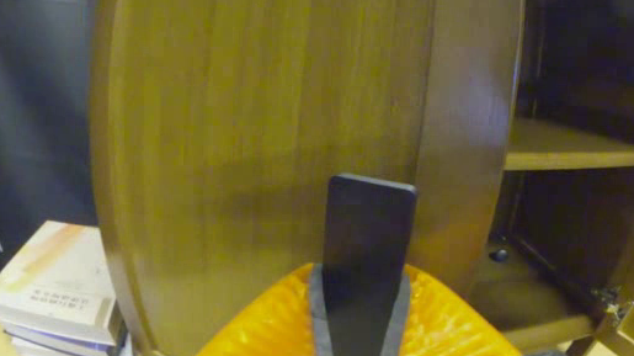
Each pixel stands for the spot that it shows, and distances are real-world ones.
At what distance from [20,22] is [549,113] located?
114.6 centimetres

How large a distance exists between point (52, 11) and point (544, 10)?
1060 millimetres

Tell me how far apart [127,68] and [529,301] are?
1.994 ft

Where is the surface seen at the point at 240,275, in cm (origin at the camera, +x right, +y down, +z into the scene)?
(-5.2, 7.7, 25.9)

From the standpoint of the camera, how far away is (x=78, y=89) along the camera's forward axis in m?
0.750

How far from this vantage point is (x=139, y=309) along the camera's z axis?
0.348m

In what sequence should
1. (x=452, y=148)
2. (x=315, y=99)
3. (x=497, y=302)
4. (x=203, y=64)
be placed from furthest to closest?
(x=497, y=302)
(x=203, y=64)
(x=315, y=99)
(x=452, y=148)

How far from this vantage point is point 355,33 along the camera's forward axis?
0.572 feet

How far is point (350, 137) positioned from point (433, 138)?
4.3 cm

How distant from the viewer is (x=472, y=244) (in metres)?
0.164

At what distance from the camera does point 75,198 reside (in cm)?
82.8

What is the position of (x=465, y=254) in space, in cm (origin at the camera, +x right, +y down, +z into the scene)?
(6.5, 4.2, 16.6)

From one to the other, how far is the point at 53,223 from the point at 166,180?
0.515 meters

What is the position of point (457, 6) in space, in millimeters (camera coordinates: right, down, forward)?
(60, -80, 143)

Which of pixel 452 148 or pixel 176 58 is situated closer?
pixel 452 148

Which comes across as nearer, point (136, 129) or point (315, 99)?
point (315, 99)

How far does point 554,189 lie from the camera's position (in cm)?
59.4

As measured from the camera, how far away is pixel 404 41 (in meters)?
0.164

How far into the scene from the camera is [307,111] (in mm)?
199

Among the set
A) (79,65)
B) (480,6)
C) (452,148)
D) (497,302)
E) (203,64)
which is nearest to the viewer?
(480,6)

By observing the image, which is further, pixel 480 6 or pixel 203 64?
pixel 203 64

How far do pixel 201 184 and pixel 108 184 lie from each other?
10.8 cm

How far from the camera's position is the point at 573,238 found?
51.9cm
